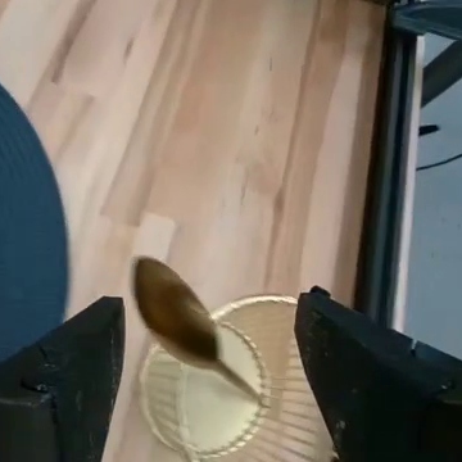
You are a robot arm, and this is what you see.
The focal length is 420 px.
Could you work out the full three-part move from my fingertips to the gold spoon?
Answer: Left 0.009 m; down 0.019 m; forward 0.020 m.
